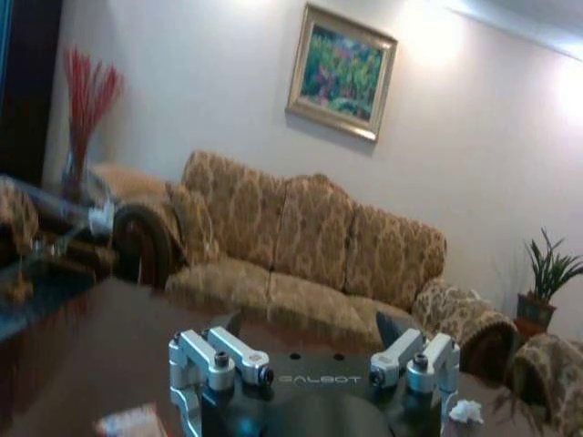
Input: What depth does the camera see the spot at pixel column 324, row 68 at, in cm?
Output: The camera is 239.3 centimeters from the spot at pixel column 324, row 68.
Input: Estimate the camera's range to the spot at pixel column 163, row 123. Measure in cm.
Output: It's roughly 233.9 centimeters from the lens.
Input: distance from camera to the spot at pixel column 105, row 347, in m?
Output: About 0.712 meters from the camera.
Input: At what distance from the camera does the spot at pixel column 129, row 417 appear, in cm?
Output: Close to 52.3 centimeters.
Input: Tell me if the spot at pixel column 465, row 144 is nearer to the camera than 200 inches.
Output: yes
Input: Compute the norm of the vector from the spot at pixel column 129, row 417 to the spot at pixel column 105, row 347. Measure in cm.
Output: 25.5 centimeters or so.
